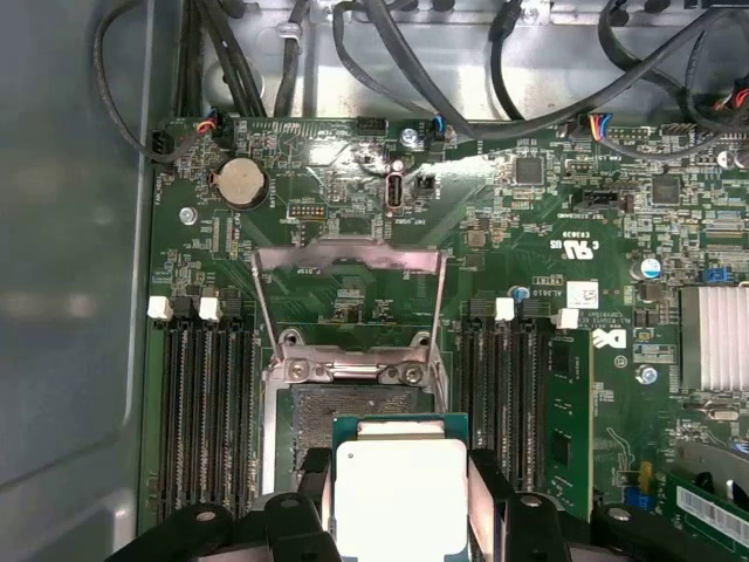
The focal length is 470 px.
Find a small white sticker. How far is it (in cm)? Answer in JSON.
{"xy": [581, 292], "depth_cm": 19.4}
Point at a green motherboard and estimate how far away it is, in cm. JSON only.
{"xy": [557, 225], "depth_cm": 19.6}
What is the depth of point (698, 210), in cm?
19.5
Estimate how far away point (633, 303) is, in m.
0.194
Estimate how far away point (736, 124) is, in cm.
18.9
